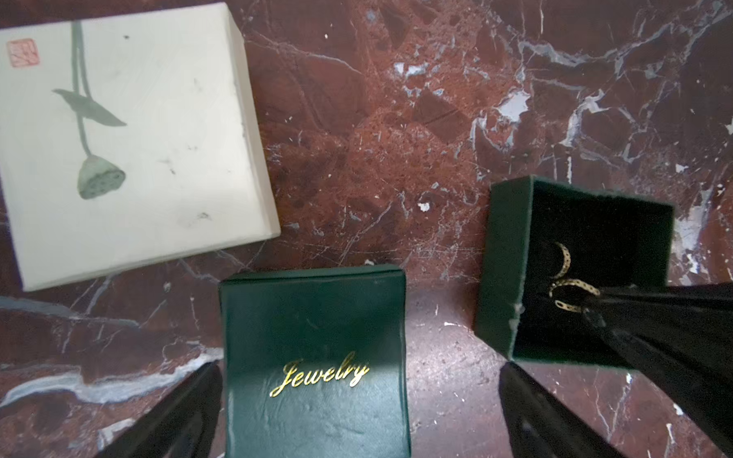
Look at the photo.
From the viewpoint of this photo, the white box at pixel (142,148) is 3.9 in away.
The distance from the camera to point (667,91) exceeds that to point (409,141) by 0.9 in.
Taking depth into account, point (667,91) and the white box at pixel (142,148) are 11.5 in apart.
Straight-line distance, point (307,137) to point (168,415): 4.7 in.
The straight-line distance between point (140,180) and point (409,141) is 4.8 in.
The z-distance from the camera to point (307,137) is 5.7 in.
